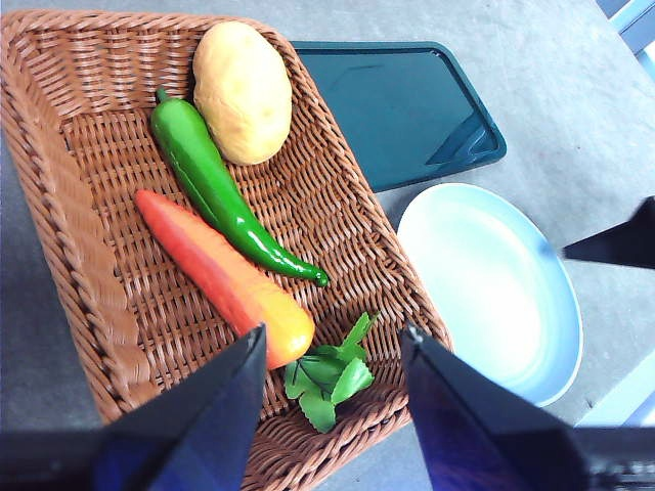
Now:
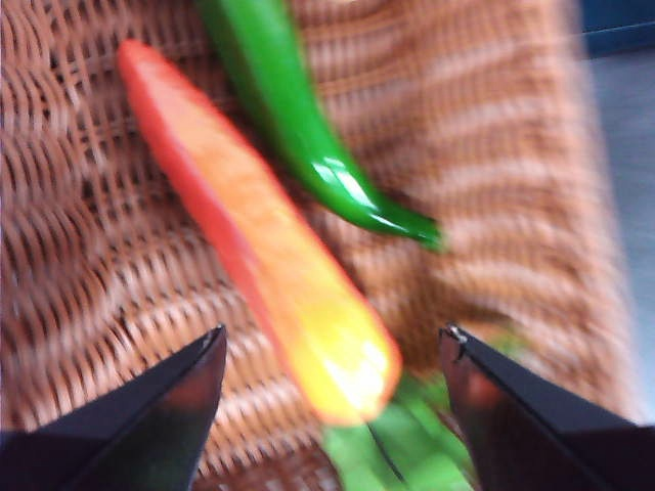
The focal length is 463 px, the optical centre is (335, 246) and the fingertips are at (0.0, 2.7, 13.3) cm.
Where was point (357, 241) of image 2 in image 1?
[282, 286]
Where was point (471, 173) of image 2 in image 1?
[337, 237]
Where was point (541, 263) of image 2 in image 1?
[385, 270]
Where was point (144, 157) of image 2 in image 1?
[151, 252]
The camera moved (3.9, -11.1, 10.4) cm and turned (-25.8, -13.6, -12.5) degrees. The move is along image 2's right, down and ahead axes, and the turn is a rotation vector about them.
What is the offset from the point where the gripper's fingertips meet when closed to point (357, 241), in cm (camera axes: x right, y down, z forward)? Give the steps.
Same point in image 1: (282, 286)
Lens distortion: small
Corrected for the turn = (282, 286) rotated by (25.8, 13.6, 12.5) degrees = (410, 69)
Disparity in y = 69 - 241 = -172 px
Pixels from centre = 69 - 246 = -177 px
Depth = (focal length * move down - pixels from centre * move ahead) / disparity = (463 * (-11.1) - (-177) * 10.4) / (-172) = (-5139.3 - (-1840.8)) / (-172) = -3298.5 / (-172) = 19.2 cm
Right of the camera = (x - centre x) * depth / focal length = (357 - 335) * 19.2 / 463 = 0.9 cm
Down from the camera = (y - centre y) * depth / focal length = (241 - 246) * 19.2 / 463 = -0.2 cm
From the fingertips = (right, down, depth) - fingertips = (0.9, -0.2, 19.2) - (0.0, 2.7, 13.3) = (0.9, -2.9, 5.9) cm
Between the fingers? no
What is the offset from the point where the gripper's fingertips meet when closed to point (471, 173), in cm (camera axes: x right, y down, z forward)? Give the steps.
Same point in image 1: (337, 237)
Lens distortion: small
Corrected for the turn = (337, 237) rotated by (25.8, 13.6, 12.5) degrees = (485, 22)
Disparity in y = 22 - 173 = -151 px
Pixels from centre = 22 - 246 = -224 px
Depth = (focal length * move down - pixels from centre * move ahead) / disparity = (463 * (-11.1) - (-224) * 10.4) / (-151) = (-5139.3 - (-2329.6)) / (-151) = -2809.7 / (-151) = 18.6 cm
Right of the camera = (x - centre x) * depth / focal length = (471 - 335) * 18.6 / 463 = 5.5 cm
Down from the camera = (y - centre y) * depth / focal length = (173 - 246) * 18.6 / 463 = -2.9 cm
From the fingertips = (right, down, depth) - fingertips = (5.5, -2.9, 18.6) - (0.0, 2.7, 13.3) = (5.5, -5.6, 5.3) cm
Between the fingers? no
